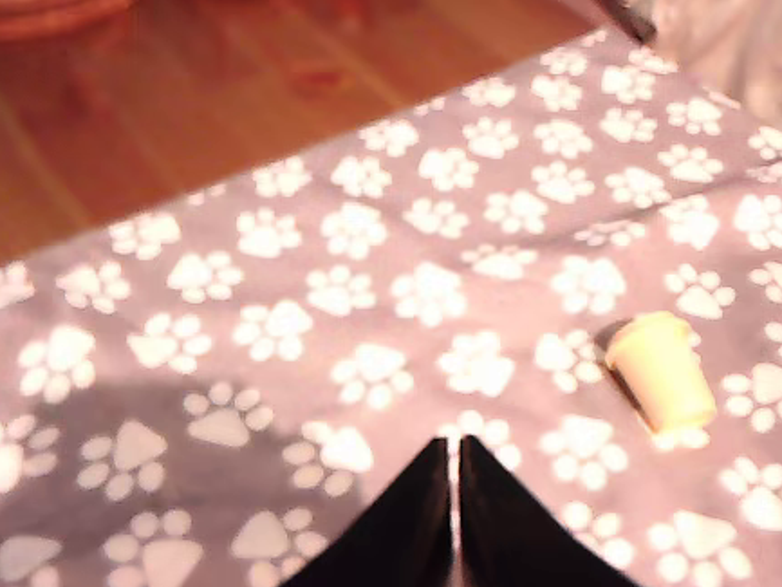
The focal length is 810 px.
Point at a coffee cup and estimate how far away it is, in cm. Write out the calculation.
Position in the image: (663, 367)
Endpoints: (633, 317), (675, 435)
Size in the image = √((675 - 633)² + (435 - 317)²) = 125 px
Physical size ≈ 4.9 cm
Distance from the camera = focal length × physical size / size in the image = 810 × 4.9 / 125 = 31.8 cm
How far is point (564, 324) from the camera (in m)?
0.364
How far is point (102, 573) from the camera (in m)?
0.272
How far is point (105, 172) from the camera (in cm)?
42.1
